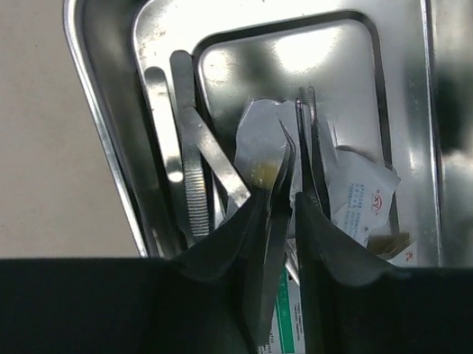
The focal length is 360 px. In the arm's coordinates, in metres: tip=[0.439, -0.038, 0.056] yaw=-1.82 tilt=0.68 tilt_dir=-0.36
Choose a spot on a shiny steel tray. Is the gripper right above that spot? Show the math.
Shiny steel tray: pixel (382, 22)
Where the gripper would land: (275, 181)
Offset right in the picture ≈ 0.054 m
Offset up in the picture ≈ 0.079 m
Picture right, in the arm's axes = (cos(yaw), sin(yaw)) = (cos(-1.82), sin(-1.82)) = (-0.247, -0.969)
Picture up, in the arm's axes = (-sin(yaw), cos(yaw)) = (0.969, -0.247)
Move = offset right × picture right + offset up × picture up = 0.054 × (-0.247, -0.969) + 0.079 × (0.969, -0.247) = (0.063, -0.072) m
Goal = tip + move = (0.439, -0.038) + (0.063, -0.072) = (0.502, -0.110) m
Distance to move = √(0.063² + (-0.072)²) = 0.096 m
Lined up (within 0.02 m)? 0.096 ≥ 0.02, so no
